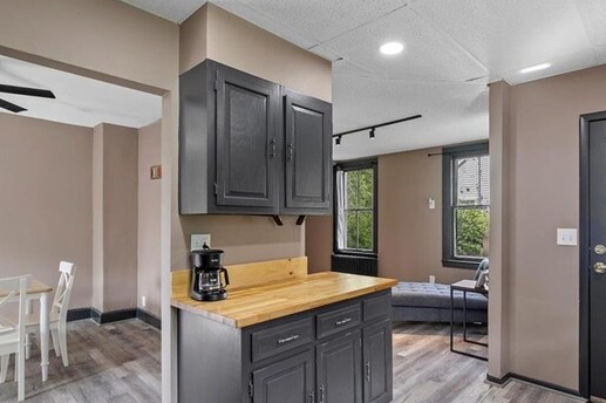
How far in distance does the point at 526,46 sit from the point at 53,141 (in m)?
5.19

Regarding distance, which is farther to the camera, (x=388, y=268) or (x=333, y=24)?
(x=388, y=268)

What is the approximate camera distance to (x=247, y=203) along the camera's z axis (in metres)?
2.09

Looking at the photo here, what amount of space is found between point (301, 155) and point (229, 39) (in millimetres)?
797

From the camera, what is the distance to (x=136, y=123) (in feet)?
15.9

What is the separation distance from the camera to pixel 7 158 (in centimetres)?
442

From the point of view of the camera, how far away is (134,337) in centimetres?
420

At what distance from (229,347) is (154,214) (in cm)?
342

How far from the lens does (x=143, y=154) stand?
5.00m

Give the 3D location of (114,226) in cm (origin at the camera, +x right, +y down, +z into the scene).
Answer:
(-247, 34, 486)

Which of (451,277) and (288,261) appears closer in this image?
(288,261)

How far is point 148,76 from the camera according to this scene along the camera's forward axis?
211 cm

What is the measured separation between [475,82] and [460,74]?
27cm

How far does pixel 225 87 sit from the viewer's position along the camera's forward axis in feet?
6.66

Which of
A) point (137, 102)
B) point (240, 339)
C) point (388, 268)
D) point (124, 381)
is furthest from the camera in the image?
point (388, 268)

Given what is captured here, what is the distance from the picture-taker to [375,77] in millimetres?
3015

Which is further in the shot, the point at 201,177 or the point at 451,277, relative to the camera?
the point at 451,277

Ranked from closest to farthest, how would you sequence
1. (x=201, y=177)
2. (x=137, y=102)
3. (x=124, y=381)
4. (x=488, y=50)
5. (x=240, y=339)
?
(x=240, y=339), (x=201, y=177), (x=488, y=50), (x=124, y=381), (x=137, y=102)

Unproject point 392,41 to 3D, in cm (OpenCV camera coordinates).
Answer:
(59, -105, 239)

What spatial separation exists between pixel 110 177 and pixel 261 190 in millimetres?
3529

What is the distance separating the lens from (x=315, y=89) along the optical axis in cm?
262

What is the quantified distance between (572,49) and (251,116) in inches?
87.4

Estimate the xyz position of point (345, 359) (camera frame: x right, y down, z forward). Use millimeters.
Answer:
(260, 965, 2164)
